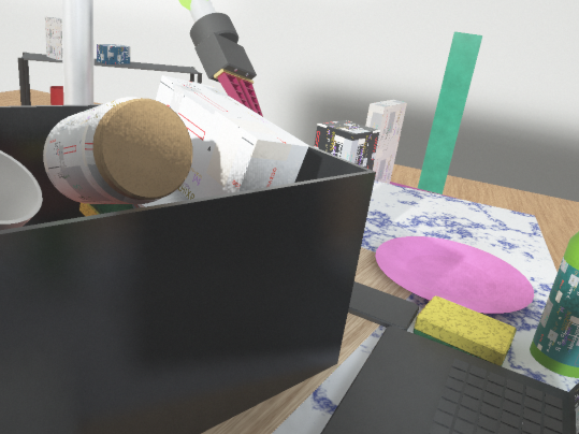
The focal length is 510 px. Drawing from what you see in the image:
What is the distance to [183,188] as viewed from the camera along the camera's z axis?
0.511 metres

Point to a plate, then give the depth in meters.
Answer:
(454,274), 0.784 meters

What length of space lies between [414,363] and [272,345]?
18.1 centimetres

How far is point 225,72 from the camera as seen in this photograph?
801 mm

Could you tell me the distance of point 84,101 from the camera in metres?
0.752

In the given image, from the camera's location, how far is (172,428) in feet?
1.366

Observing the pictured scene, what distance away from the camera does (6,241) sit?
27.4 cm

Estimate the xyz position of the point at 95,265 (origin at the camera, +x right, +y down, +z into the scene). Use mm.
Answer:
(-120, 30, 314)

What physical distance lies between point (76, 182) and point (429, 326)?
1.397 feet

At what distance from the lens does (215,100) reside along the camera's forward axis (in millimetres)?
518

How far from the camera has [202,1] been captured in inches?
33.39

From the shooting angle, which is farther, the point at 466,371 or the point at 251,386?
the point at 466,371

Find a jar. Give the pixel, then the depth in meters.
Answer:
(119, 153), 0.381 meters

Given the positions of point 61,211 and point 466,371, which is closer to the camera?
point 466,371

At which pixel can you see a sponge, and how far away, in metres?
[465, 330], 0.602 metres

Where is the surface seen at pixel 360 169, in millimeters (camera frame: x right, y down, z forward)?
(67, -45, 479)

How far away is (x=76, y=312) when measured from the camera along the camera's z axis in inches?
12.51

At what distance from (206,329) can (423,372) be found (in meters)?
0.263

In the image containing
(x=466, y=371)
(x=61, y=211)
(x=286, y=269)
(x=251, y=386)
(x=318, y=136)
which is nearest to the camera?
(x=286, y=269)

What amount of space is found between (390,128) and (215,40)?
1066 millimetres
